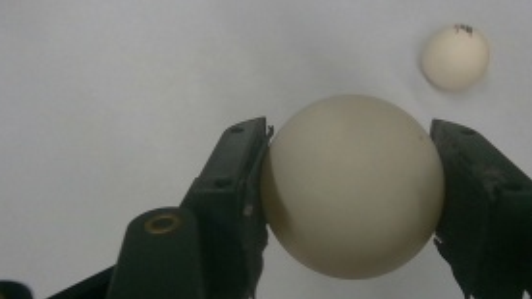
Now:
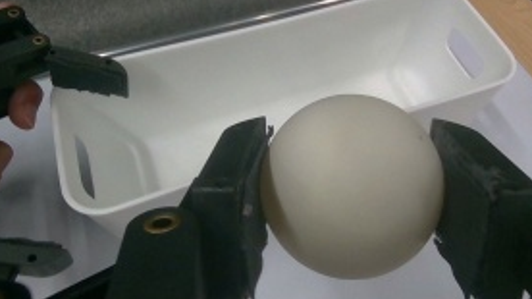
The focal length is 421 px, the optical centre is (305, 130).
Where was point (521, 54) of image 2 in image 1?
out of view
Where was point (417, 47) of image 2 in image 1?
out of view
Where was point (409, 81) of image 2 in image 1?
out of view
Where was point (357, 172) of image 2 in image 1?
moved
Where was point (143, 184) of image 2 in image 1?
out of view
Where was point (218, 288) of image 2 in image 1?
on the gripper
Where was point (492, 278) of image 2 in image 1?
on the gripper
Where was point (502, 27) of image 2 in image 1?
out of view
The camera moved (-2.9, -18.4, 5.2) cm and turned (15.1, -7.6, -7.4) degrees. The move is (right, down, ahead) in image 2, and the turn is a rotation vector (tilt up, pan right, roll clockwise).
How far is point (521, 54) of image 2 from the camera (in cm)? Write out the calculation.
Same point in image 1: out of view, so can't triangulate
Depth ≈ 43.5 cm
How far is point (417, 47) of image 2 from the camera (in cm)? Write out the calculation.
Same point in image 1: out of view, so can't triangulate
Depth ≈ 35.5 cm
